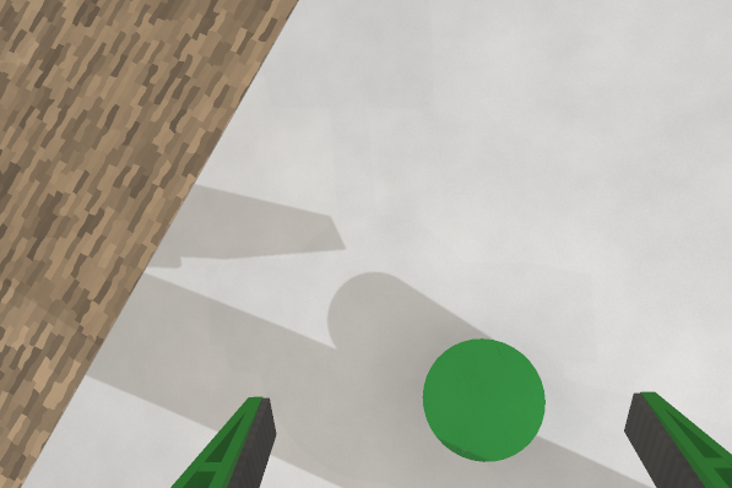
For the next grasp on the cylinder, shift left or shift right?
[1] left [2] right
2
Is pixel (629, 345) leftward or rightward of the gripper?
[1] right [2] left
1
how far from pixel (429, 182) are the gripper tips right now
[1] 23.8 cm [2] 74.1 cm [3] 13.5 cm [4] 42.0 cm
3
